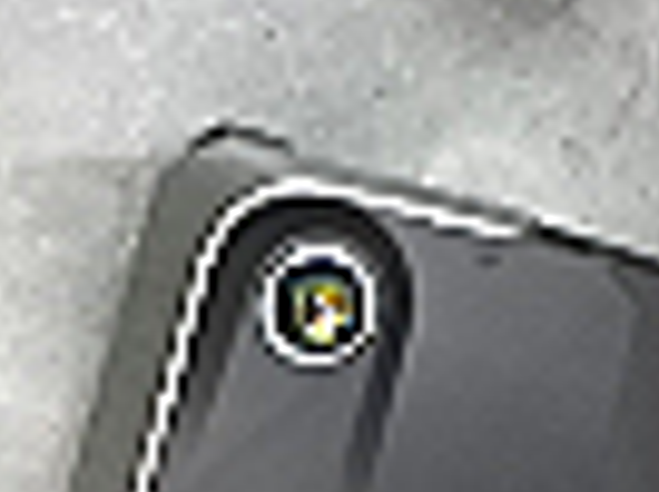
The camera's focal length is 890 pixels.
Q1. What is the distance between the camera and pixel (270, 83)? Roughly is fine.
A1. 69 cm

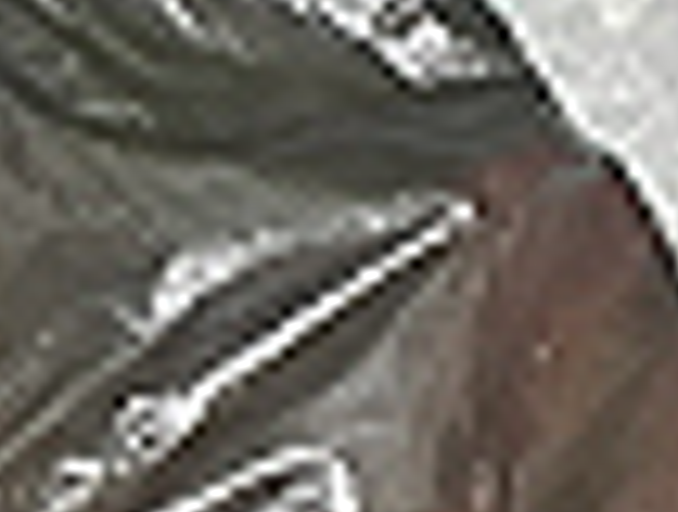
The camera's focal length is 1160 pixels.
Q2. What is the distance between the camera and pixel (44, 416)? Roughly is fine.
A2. 13 cm

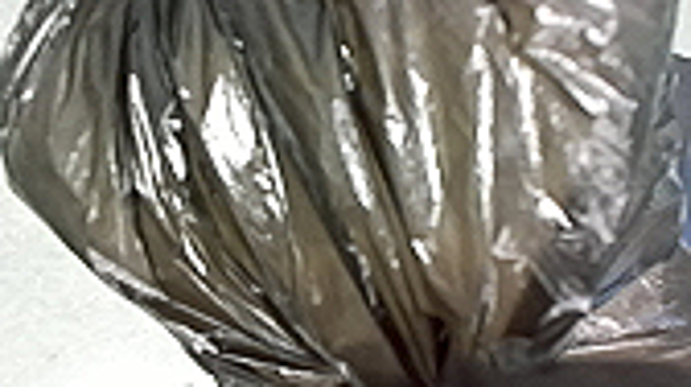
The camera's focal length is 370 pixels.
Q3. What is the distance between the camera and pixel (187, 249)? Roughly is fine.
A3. 14 cm

